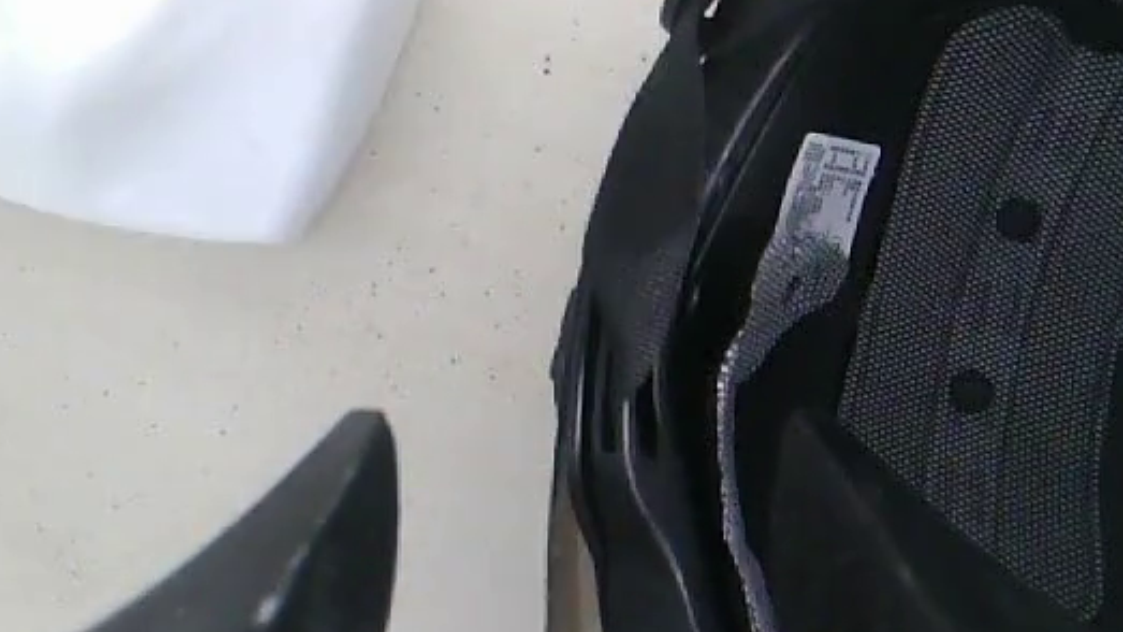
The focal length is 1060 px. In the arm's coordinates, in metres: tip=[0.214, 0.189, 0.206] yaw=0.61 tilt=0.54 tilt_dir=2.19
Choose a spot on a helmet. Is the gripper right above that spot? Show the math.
Helmet: at (1031, 228)
Where the gripper would land: (587, 446)
Error right in the image ≈ 0.127 m
Error up in the image ≈ 0.060 m
Image right, in the arm's axes = (cos(yaw), sin(yaw)) = (cos(0.61), sin(0.61)) = (0.820, 0.573)
Image up, in the arm's axes = (-sin(yaw), cos(yaw)) = (-0.573, 0.820)
Move = error right · image right + error up · image up = 0.127 · (0.820, 0.573) + 0.060 · (-0.573, 0.820) = (0.070, 0.122) m
Goal = tip + move = (0.214, 0.189) + (0.070, 0.122) = (0.284, 0.311) m
Distance to move = √(0.070² + 0.122²) = 0.141 m
Lined up (within 0.02 m)? 0.141 ≥ 0.02, so no
